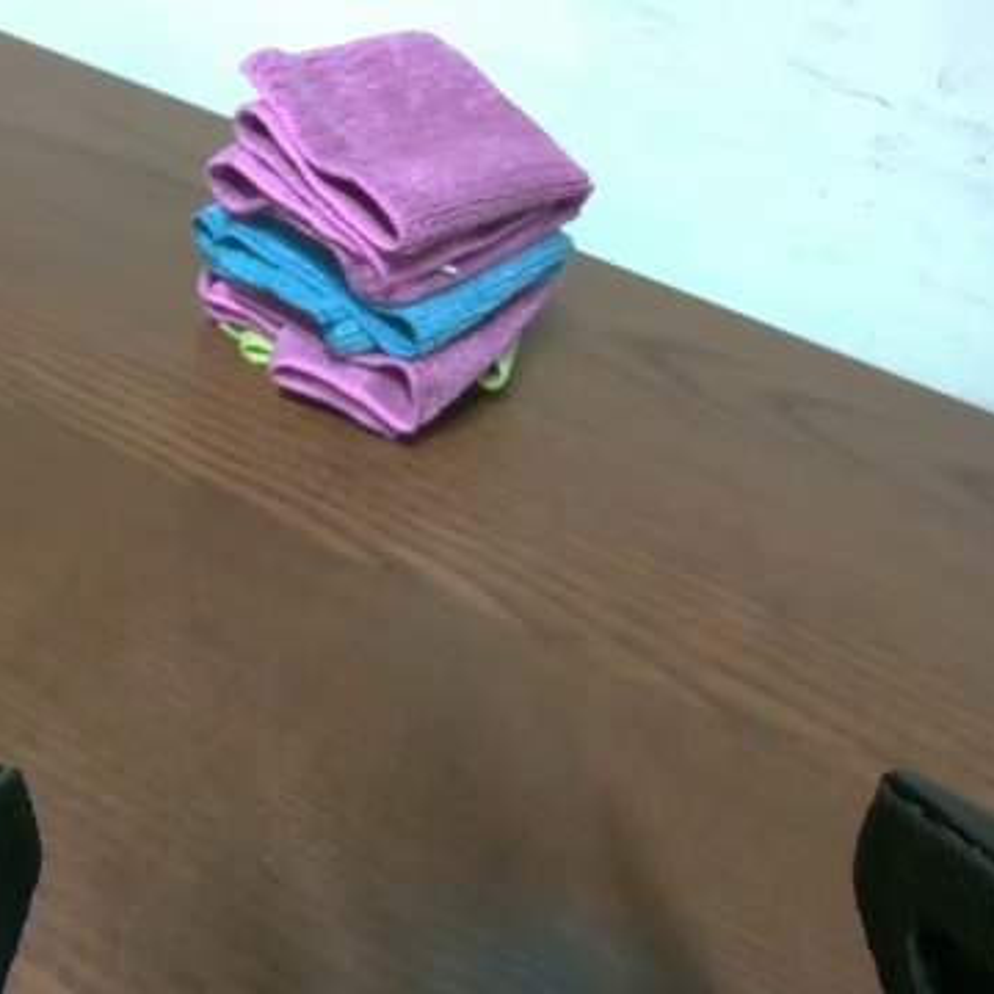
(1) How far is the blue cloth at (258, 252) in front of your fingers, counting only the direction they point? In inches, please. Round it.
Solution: 12
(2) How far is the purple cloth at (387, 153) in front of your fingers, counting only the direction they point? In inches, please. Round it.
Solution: 12
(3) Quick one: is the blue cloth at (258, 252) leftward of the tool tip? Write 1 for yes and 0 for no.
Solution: 1
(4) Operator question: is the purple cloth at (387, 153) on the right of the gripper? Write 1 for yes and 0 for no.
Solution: 0
